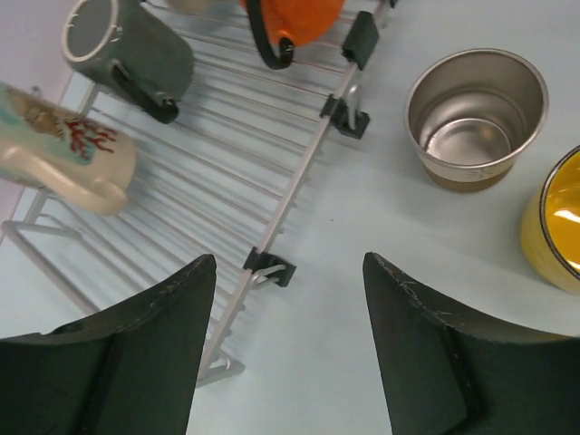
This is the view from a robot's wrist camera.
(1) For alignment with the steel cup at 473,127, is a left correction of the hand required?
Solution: no
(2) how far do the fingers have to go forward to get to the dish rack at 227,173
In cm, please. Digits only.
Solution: 19.6
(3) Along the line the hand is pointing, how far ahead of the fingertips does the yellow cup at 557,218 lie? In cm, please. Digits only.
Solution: 7.6
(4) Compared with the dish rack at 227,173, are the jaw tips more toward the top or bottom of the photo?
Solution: bottom
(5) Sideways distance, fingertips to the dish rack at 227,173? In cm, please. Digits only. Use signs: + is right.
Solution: -6.7
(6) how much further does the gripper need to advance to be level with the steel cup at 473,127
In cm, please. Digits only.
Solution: 14.9
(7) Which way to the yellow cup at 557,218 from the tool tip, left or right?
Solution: right
